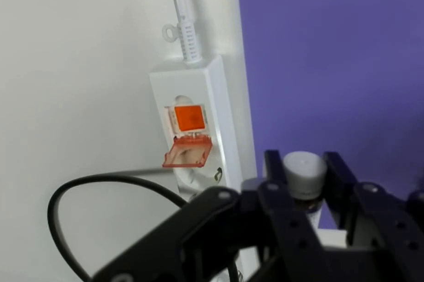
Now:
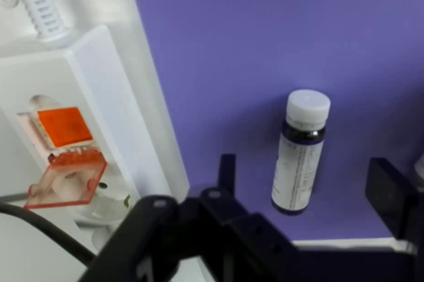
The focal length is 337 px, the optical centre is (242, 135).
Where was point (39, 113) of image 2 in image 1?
[175, 107]
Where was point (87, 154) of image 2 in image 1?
[199, 138]
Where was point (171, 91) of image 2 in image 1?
[255, 102]
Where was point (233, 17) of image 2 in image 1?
[305, 55]
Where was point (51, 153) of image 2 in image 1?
[175, 135]
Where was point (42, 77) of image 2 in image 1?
[186, 85]
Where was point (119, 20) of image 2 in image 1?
[229, 52]
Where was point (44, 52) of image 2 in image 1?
[191, 70]
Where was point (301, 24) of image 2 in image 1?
[350, 62]
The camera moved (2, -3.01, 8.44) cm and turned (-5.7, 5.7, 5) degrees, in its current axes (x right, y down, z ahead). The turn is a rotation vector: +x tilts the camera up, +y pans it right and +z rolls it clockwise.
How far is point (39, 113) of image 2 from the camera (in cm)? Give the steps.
Same point in image 1: (175, 107)
Lens distortion: small
With the camera's turn undone = (175, 107) rotated by (5.7, -5.7, -5) degrees = (134, 79)
Parallax in x = 134 - 39 = 95 px
Pixels from centre = 134 - 242 = -108 px
Depth = (focal length * move right - pixels from centre * move ahead) / parallax = (337 * 2 - (-108) * 8.44) / 95 = (674 - (-911.52)) / 95 = 1585.52 / 95 = 16.7 cm
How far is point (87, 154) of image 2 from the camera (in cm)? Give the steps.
Same point in image 1: (199, 138)
Lens distortion: small
With the camera's turn undone = (199, 138) rotated by (5.7, -5.7, -5) degrees = (163, 109)
Parallax in x = 163 - 87 = 76 px
Pixels from centre = 163 - 242 = -79 px
Depth = (focal length * move right - pixels from centre * move ahead) / parallax = (337 * 2 - (-79) * 8.44) / 76 = (674 - (-666.76)) / 76 = 1340.76 / 76 = 17.6 cm
